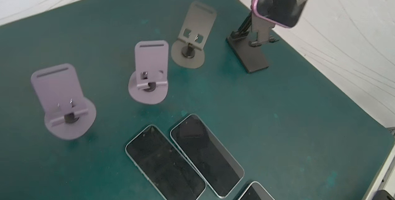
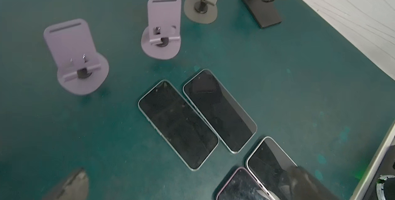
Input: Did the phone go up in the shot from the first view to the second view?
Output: yes
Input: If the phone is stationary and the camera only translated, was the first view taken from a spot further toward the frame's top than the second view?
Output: yes
